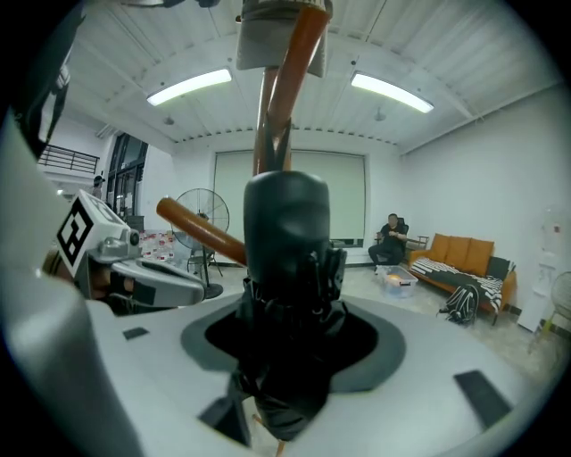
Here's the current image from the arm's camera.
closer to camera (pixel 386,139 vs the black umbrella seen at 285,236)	the black umbrella seen at 285,236
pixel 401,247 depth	2.19 metres
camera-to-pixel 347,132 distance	2.50 metres
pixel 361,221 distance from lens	3.00 metres
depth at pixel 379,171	2.70 metres
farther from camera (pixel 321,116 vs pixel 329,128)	pixel 329,128
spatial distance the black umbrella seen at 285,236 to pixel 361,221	3.38 metres
